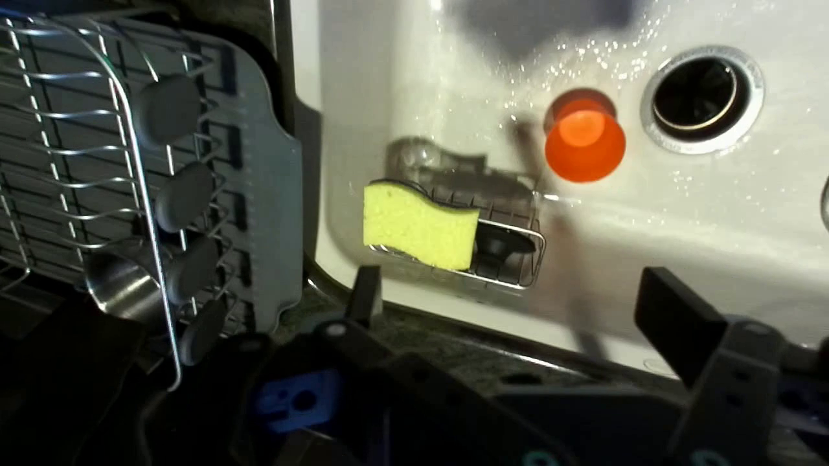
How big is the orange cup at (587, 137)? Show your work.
Real size ≈ 8.9 cm
Edges: (573, 181), (599, 103)
Size in the image = √((599 − 573)² + (181 − 103)²) = 82 px
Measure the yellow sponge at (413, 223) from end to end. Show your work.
Real size ≈ 11.4 cm
Edges: (364, 207), (473, 242)
Size in the image = √((473 − 364)² + (242 − 207)²) = 114 px
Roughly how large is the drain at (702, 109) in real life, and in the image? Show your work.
Real size ≈ 11.0 cm
Edges: (702, 48), (702, 153)
Size in the image = 153 − 48 = 105 px
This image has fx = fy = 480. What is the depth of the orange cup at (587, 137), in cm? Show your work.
Distance = focal length × real size / size in the image = 480 × 8.9 / 82 = 52.1 cm
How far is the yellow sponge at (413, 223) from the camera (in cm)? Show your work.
Distance = focal length × real size / size in the image = 480 × 11.4 / 114 = 48.0 cm
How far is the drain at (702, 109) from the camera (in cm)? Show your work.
Distance = focal length × real size / size in the image = 480 × 11.0 / 105 = 50.3 cm
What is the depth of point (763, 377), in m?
0.091
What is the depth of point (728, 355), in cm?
10.0
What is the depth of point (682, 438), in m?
0.073
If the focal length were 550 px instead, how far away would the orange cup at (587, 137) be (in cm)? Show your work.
Distance = focal length × real size / size in the image = 550 × 8.9 / 82 = 59.7 cm
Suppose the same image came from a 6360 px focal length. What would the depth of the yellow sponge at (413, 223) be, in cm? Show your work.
Distance = focal length × real size / size in the image = 6360 × 11.4 / 114 = 636.0 cm
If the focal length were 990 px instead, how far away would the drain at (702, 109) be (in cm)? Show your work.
Distance = focal length × real size / size in the image = 990 × 11.0 / 105 = 103.7 cm
